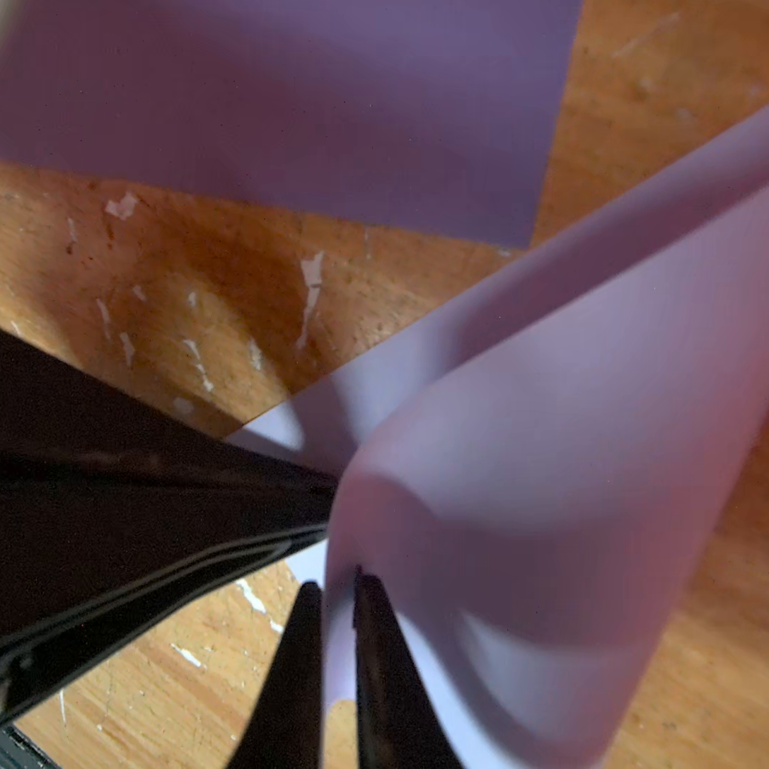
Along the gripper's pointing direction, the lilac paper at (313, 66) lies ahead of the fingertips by 3.9 centimetres.
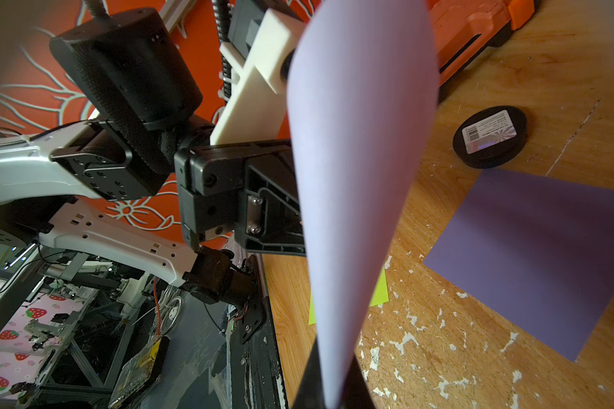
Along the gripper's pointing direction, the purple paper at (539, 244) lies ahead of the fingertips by 13.3 centimetres.
